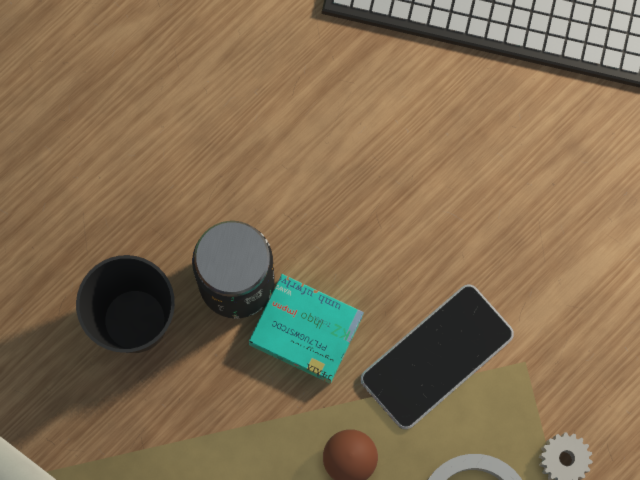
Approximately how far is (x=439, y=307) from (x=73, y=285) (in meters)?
0.346

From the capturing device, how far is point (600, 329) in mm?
1761

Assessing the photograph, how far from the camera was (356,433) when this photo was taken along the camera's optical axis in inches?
66.87

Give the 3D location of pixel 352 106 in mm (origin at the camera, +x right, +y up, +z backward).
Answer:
(31, 129, -1800)

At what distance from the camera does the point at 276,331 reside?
68.12 inches

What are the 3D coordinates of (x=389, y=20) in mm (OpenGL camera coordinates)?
(67, 212, -1802)

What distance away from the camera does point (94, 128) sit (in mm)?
1793

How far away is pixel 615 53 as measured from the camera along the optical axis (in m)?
1.795

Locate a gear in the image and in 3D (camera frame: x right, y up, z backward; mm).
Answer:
(567,447), at (228, -191, -1716)

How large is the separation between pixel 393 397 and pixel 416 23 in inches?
14.28

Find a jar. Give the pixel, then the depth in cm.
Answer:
(234, 269), 163.7 cm

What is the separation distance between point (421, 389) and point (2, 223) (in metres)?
0.427

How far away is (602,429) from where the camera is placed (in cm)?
174.3

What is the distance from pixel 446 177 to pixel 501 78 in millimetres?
113

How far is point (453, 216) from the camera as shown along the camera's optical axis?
178.0 centimetres

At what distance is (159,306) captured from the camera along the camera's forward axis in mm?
1756
